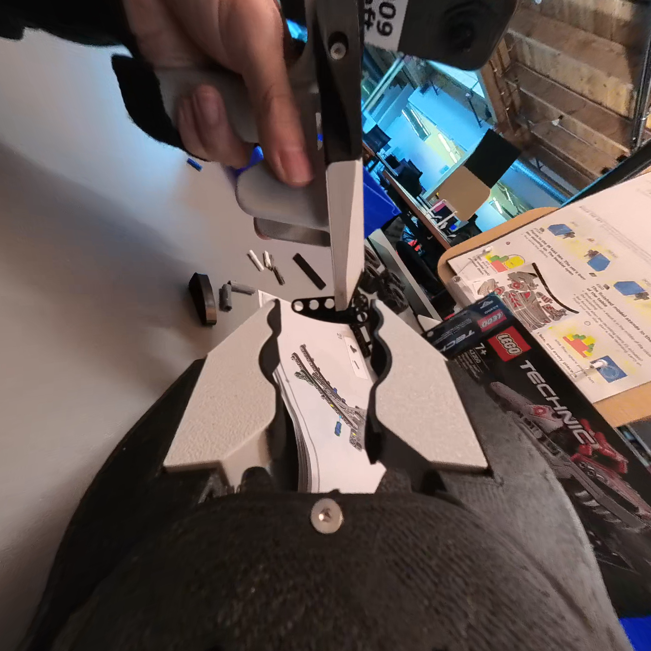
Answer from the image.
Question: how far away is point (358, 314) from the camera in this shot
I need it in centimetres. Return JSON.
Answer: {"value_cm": 13.8}

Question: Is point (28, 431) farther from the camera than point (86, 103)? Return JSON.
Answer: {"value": false}

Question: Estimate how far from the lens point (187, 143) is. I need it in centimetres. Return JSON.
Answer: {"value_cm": 14.2}

